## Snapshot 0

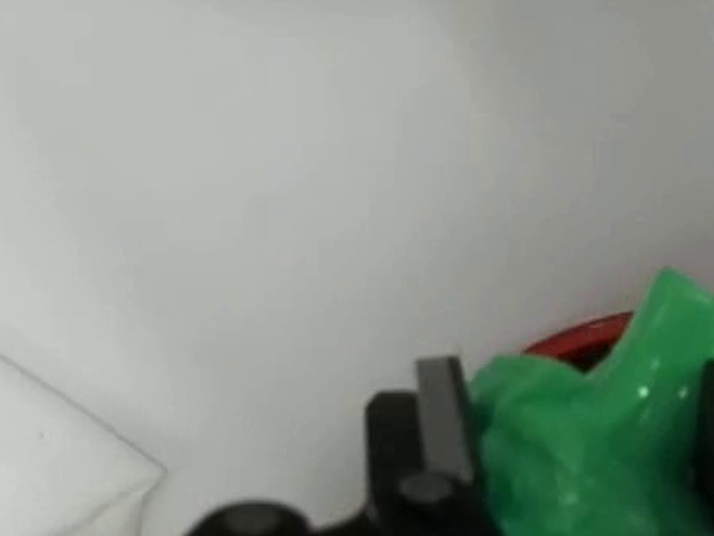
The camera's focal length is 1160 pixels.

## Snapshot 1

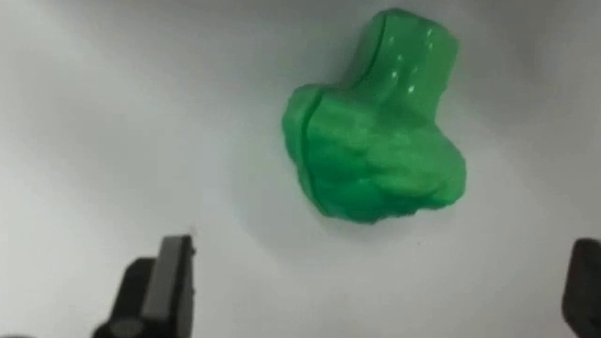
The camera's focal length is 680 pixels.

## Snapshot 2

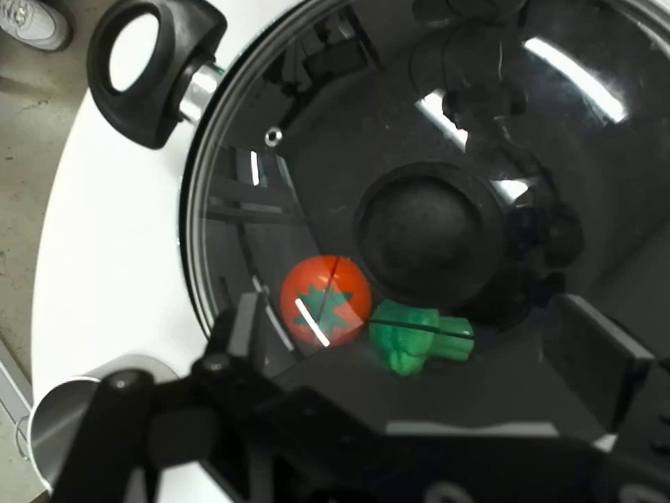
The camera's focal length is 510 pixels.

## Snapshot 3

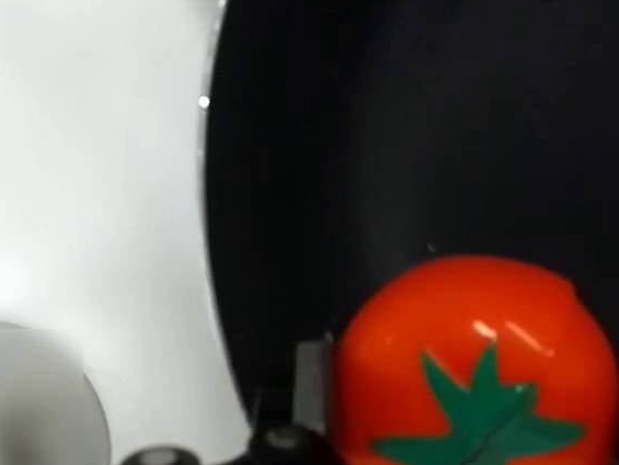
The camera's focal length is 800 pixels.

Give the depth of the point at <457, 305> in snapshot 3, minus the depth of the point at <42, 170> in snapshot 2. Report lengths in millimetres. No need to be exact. -1067 millimetres.
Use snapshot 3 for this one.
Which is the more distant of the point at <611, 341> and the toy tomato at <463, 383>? The point at <611, 341>.
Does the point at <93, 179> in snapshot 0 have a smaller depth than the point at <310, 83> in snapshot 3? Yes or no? No.
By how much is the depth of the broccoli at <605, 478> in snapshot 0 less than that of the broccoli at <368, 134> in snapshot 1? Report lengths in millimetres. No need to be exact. 33 millimetres.
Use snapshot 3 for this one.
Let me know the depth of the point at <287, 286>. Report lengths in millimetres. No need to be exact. Roughly 202 millimetres.
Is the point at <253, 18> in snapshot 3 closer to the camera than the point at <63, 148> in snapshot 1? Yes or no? Yes.
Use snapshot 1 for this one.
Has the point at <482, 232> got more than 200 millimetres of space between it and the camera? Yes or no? Yes.
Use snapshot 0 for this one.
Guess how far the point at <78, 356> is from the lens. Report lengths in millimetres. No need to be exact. Roughly 383 millimetres.
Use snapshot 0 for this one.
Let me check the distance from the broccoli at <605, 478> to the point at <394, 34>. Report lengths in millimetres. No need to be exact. Roughly 213 millimetres.
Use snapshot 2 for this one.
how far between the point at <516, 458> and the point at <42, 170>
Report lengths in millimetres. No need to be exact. Roughly 1374 millimetres.
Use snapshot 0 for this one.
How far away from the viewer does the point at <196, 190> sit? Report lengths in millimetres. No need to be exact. Roughly 359 millimetres.
